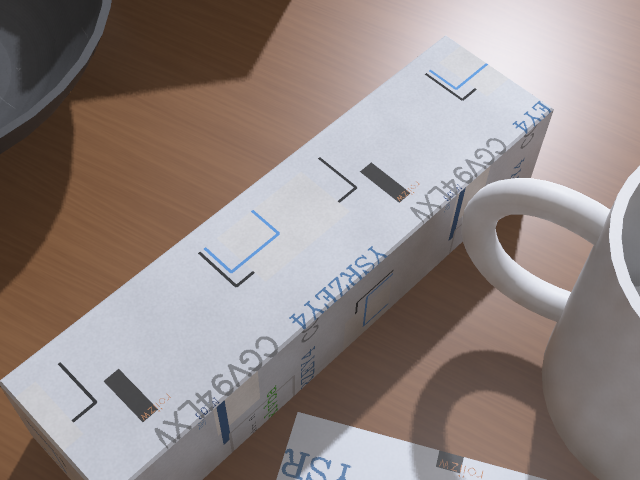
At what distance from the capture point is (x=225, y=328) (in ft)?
0.849

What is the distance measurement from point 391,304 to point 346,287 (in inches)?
1.69

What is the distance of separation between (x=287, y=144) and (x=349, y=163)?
58mm

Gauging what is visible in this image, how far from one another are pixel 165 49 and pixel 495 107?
13.6 centimetres

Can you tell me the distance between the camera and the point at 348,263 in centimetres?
27.1

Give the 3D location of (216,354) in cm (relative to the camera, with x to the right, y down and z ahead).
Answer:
(-2.8, 3.1, 25.5)

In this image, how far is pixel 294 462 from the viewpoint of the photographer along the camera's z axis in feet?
0.916

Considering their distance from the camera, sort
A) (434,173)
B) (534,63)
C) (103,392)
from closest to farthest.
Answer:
(103,392)
(434,173)
(534,63)

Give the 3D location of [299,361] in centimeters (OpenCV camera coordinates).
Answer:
(-0.6, 3.5, 27.4)

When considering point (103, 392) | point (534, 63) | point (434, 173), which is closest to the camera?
point (103, 392)

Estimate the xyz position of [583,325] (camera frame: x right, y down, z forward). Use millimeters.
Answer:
(69, 23, 251)

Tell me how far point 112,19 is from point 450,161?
0.161 metres

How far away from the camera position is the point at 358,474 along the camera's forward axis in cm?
27.8

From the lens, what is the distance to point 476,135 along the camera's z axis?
0.297 meters

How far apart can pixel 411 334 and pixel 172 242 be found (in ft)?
0.280

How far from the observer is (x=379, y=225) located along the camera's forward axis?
0.911ft

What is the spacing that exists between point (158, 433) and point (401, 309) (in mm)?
97

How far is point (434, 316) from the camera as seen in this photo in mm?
306

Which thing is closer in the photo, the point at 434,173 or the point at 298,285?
the point at 298,285

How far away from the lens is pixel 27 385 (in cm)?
24.9

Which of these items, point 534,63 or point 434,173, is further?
point 534,63

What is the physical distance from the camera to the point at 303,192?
28.4cm

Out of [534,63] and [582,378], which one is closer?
[582,378]
